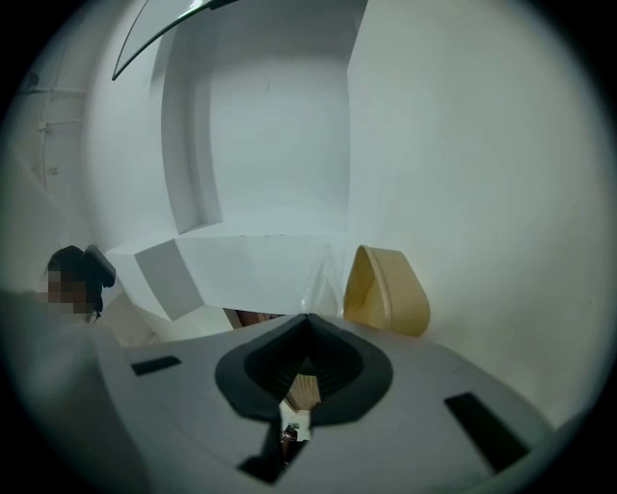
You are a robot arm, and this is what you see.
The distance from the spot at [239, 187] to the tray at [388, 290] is 66.6 centimeters.
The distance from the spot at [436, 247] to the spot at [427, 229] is 1.9 centimeters.
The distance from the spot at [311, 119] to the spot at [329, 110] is 7.5 centimeters.
